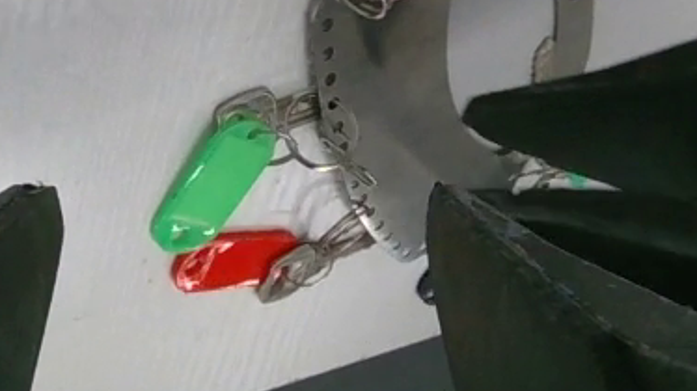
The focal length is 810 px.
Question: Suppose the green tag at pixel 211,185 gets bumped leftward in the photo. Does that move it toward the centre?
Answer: no

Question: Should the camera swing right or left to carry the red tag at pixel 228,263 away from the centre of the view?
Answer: right

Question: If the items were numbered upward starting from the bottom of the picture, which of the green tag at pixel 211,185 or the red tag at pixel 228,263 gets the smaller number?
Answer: the red tag

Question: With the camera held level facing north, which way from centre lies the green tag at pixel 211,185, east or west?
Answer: west

